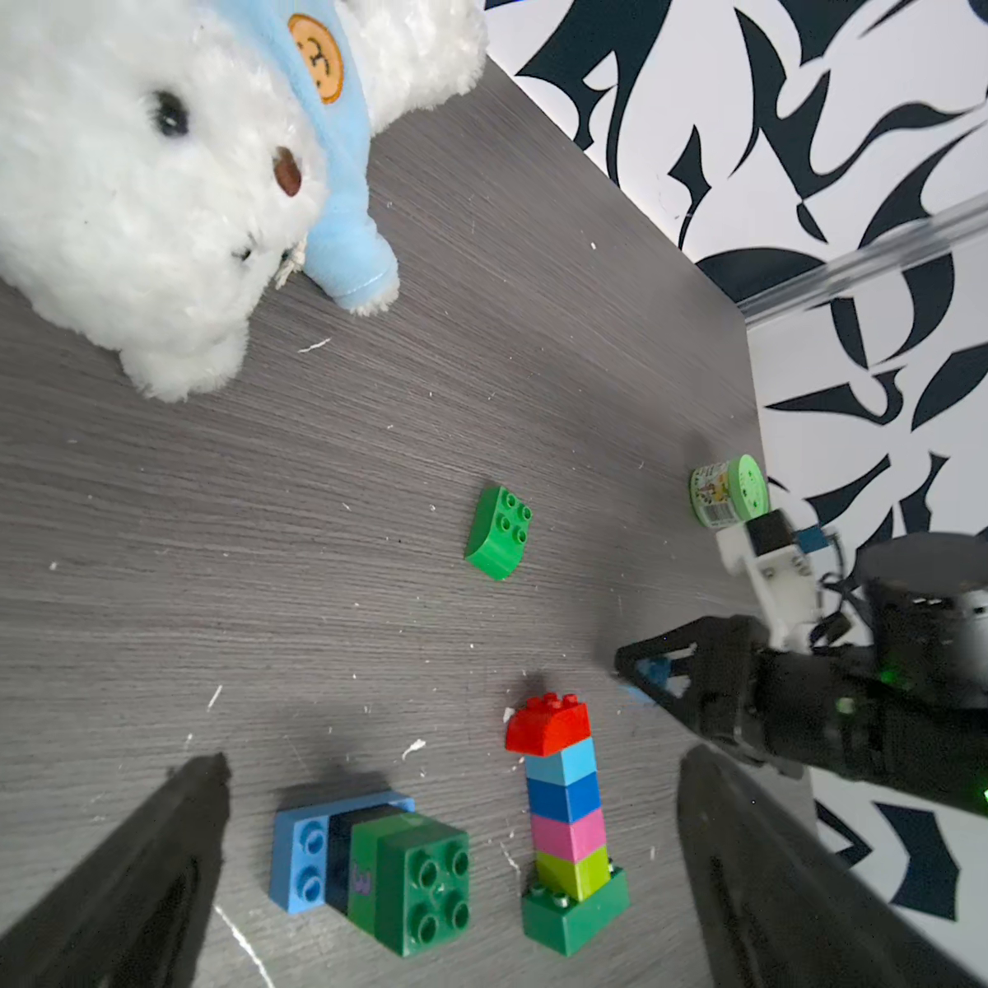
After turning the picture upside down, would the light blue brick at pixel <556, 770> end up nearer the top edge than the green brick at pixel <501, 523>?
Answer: Yes.
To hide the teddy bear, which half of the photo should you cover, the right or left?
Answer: Left.
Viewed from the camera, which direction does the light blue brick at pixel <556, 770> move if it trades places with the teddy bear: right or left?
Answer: Left.
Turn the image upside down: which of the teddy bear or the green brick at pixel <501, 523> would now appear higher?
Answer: The green brick.
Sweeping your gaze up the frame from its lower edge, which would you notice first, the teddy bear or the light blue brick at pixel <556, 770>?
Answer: The light blue brick.
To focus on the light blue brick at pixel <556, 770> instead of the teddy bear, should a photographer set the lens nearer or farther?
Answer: Farther.
